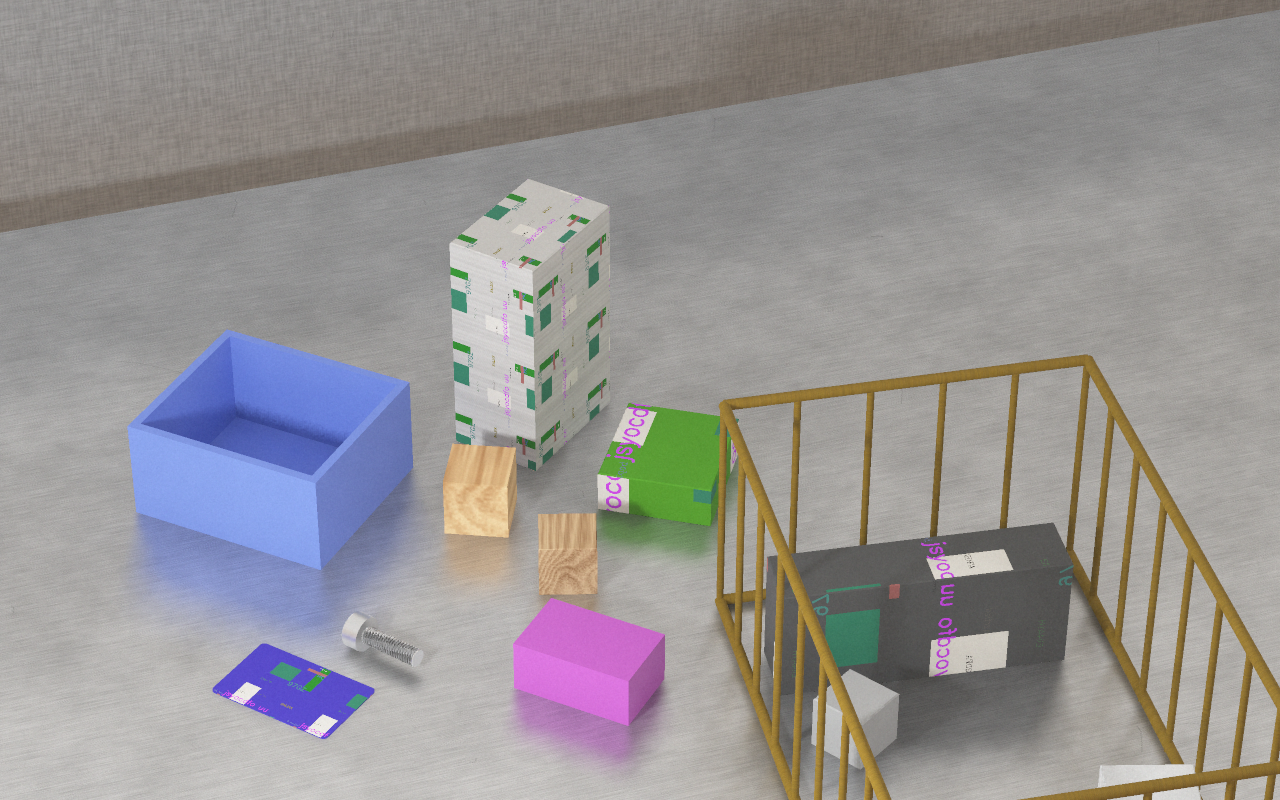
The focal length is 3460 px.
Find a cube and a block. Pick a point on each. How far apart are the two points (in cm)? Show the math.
Cube: at (480, 490), depth ~ 221.5 cm
Block: at (567, 553), depth ~ 216.8 cm
Difference across the image ~ 6.8 cm
Depth difference = 221.5 - 216.8 = 4.7 cm
Total distance = sqrt(difference across the image**2 + depth difference**2) = sqrt(6.8**2 + 4.7**2) = 8.3 cm
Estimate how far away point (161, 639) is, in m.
2.15
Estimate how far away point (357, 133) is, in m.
2.72
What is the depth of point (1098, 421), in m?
2.34
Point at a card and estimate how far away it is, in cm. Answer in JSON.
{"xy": [293, 690], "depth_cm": 211.0}
